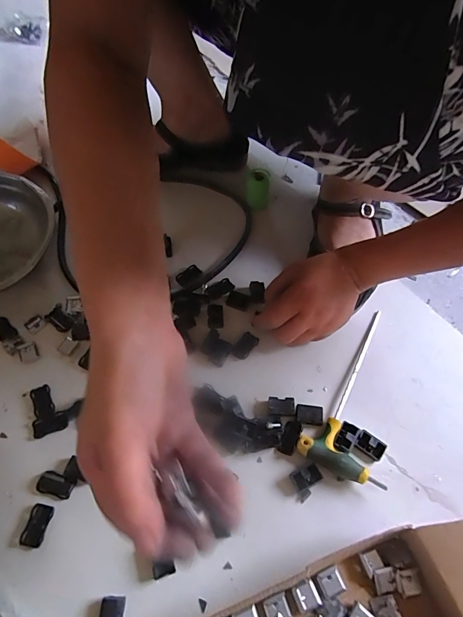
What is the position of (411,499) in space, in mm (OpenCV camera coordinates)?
(174, 185, 360)

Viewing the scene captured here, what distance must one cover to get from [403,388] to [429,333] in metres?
0.09

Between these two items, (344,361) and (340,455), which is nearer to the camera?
(340,455)

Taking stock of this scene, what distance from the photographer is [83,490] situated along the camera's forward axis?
35.1cm

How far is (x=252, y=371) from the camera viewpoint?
0.42 m

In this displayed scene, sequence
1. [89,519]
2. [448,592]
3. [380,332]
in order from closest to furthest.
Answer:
[448,592] → [89,519] → [380,332]

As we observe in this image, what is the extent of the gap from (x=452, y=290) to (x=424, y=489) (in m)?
0.27

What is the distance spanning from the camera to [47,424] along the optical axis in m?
0.38

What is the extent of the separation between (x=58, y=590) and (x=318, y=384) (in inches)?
11.99

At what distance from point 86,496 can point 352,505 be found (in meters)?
0.25

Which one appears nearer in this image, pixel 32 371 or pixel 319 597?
pixel 319 597

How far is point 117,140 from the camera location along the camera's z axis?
0.27 meters

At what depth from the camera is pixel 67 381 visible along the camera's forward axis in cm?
40.5

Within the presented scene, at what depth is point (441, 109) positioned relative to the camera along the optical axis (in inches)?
5.43

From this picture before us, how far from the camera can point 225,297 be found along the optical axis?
0.47m

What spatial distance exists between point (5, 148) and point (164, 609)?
1.919ft

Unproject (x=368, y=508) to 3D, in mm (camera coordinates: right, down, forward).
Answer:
(131, 191, 356)

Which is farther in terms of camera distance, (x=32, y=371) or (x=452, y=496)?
(x=32, y=371)

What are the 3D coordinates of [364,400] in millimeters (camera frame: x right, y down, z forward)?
(145, 100, 404)

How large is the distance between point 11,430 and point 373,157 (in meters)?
0.41

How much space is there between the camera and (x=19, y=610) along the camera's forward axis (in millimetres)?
301

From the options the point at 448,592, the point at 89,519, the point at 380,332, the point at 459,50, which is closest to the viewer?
the point at 459,50

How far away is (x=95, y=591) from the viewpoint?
0.31 metres
